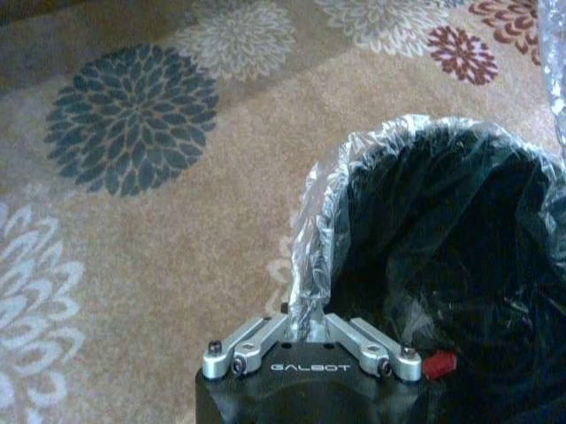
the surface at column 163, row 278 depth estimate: 20.0 inches
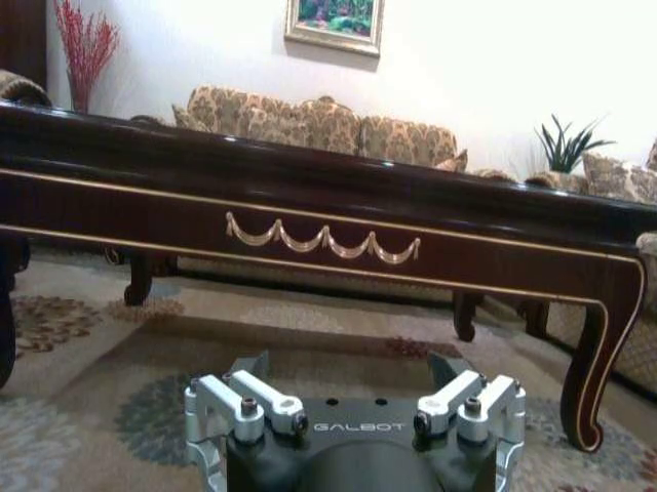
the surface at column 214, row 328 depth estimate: 51.2 inches
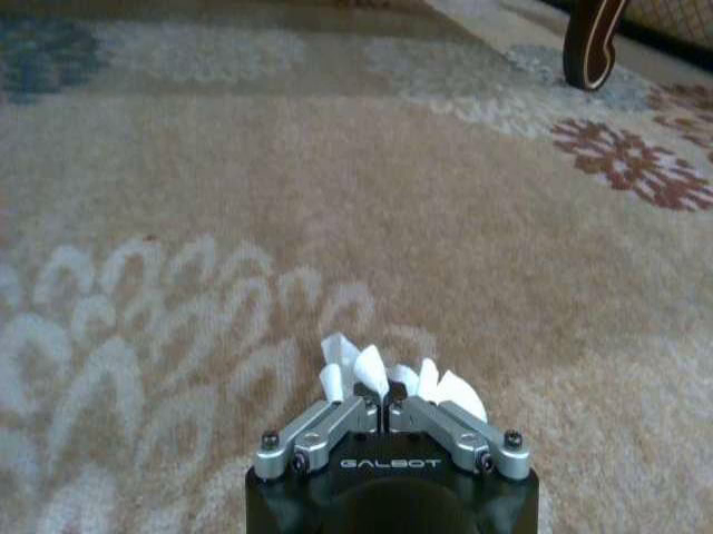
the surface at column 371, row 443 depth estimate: 5.6 inches
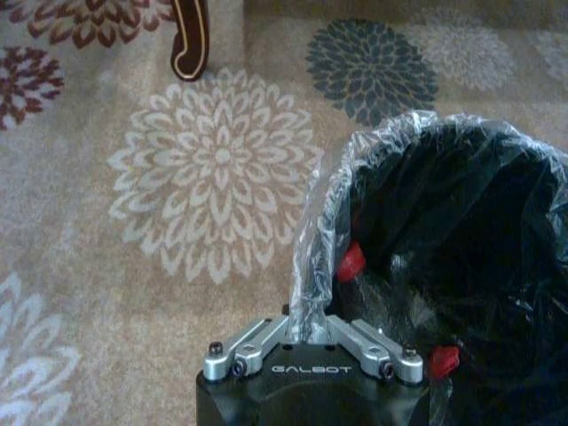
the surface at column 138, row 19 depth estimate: 30.8 inches
